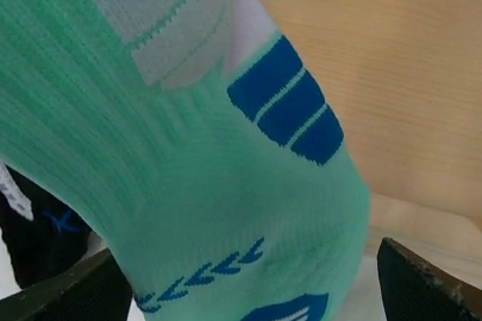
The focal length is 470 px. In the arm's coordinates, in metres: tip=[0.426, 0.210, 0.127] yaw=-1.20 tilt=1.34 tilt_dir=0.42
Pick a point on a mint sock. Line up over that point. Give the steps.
Mint sock: at (92, 38)
Where the gripper would land: (299, 315)
Gap right in the image ≈ -0.006 m
Gap up in the image ≈ 0.004 m
Image right, in the arm's axes = (cos(yaw), sin(yaw)) = (cos(-1.20), sin(-1.20)) = (0.362, -0.932)
Image up, in the arm's axes = (-sin(yaw), cos(yaw)) = (0.932, 0.362)
Move = gap right × image right + gap up × image up = -0.006 × (0.362, -0.932) + 0.004 × (0.932, 0.362) = (0.002, 0.007) m
Target = tip + move = (0.426, 0.210) + (0.002, 0.007) = (0.428, 0.217) m
Distance to move = √(0.002² + 0.007²) = 0.007 m
Lined up before the move (within 0.02 m)? 0.007 < 0.02, so yes
